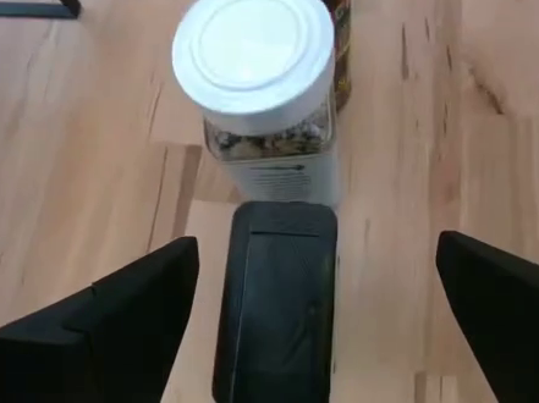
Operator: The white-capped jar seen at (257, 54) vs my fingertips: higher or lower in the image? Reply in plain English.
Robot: In the image, the white-capped jar seen at (257, 54) appears higher than the fingertips.
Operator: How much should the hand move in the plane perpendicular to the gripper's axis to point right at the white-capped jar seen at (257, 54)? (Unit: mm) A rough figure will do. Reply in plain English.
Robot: In the wrist camera view, aligning the jaws with the white-capped jar seen at (257, 54) takes a move of 17 mm left and 53 mm up.
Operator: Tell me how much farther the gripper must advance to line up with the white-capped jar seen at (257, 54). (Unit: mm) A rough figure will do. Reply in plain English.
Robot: Along where the gripper points, the separation between its tips and the white-capped jar seen at (257, 54) is 17 mm.
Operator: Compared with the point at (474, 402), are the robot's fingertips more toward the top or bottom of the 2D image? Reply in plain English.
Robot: The robot's fingertips are closer to the top edge than the point at (474, 402).
